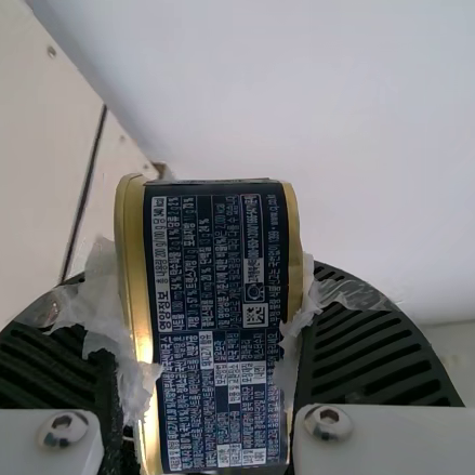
Q1. depth of the can
Answer in millimetres.
A1. It's roughly 104 mm from the lens.

Q2. How long is the can at its longest point (millimetres)?
A2. Roughly 78 mm at its longest.

Q3. Wider than 20 mm? I mean the can. (yes/no)
A3. Yes.

